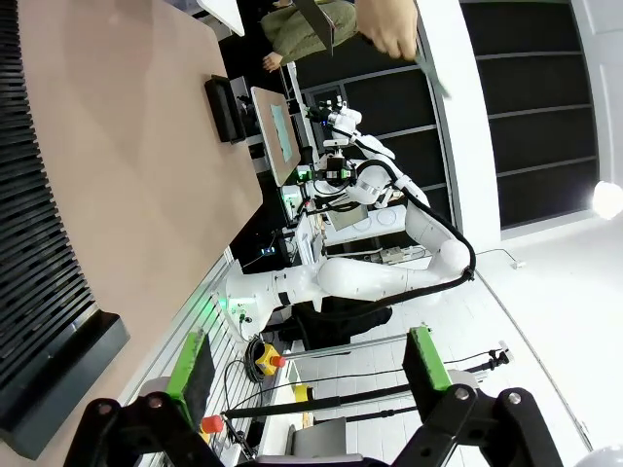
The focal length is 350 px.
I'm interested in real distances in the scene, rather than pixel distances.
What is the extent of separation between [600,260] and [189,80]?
511.5 cm

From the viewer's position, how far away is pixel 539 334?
2979 millimetres

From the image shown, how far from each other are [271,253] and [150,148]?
2236mm

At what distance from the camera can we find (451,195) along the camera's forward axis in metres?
4.86

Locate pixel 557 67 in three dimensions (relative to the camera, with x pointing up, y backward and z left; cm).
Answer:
(259.0, -394.5, -372.8)

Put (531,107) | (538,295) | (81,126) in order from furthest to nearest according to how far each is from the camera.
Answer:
(531,107) > (538,295) > (81,126)

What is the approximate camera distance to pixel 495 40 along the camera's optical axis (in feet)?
12.89

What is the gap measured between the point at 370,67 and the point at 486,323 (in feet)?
11.48

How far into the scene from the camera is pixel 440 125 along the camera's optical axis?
4.50m

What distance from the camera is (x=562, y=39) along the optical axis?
12.308 feet

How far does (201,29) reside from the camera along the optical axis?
0.83m

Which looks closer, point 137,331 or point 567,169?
point 137,331

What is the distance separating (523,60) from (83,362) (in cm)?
565.6

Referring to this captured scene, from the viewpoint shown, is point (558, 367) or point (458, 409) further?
point (558, 367)

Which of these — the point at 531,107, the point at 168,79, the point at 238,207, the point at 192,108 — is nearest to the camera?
the point at 168,79

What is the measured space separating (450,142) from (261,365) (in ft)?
14.15

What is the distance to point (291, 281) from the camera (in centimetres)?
100.6

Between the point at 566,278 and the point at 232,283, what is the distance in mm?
4288

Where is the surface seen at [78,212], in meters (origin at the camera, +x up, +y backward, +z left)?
(0.030, -0.339, 0.263)

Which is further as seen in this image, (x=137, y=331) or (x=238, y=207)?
(x=238, y=207)

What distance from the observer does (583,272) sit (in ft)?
11.60

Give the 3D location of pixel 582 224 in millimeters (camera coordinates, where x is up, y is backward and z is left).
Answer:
(240, -4560, -4448)

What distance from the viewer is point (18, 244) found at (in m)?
0.23
